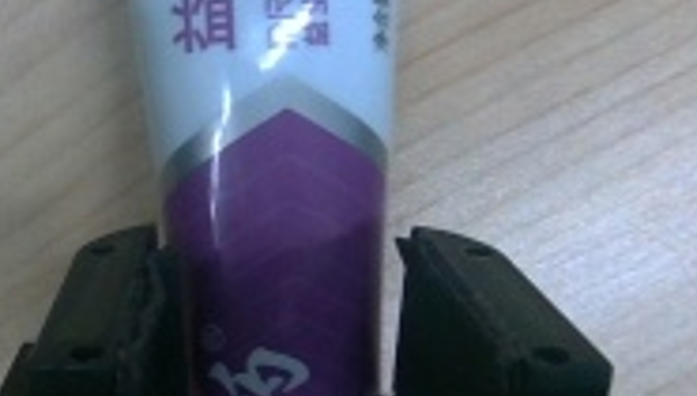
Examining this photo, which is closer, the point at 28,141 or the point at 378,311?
the point at 378,311

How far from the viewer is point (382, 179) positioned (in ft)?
0.310

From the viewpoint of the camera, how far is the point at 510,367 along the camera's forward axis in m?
0.075

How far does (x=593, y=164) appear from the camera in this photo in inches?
5.31

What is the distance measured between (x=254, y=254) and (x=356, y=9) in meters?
0.039

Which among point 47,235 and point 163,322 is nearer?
point 163,322

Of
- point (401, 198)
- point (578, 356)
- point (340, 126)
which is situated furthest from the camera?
point (401, 198)

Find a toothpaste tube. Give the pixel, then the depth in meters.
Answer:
(276,198), 0.089 meters

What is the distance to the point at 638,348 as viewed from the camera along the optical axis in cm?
13.7

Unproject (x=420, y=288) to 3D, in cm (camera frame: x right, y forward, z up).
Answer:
(0.8, 9.3, -1.0)

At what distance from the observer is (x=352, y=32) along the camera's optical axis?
10.8 centimetres

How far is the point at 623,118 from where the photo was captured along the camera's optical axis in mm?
136

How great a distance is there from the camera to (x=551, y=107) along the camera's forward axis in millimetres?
133

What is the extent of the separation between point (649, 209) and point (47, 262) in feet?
0.308

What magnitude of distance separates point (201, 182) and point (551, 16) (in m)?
0.069

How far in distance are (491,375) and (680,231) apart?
7.2 cm

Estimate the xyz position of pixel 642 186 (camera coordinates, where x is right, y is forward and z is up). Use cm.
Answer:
(4.4, 13.6, 0.1)

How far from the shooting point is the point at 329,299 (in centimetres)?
8.9
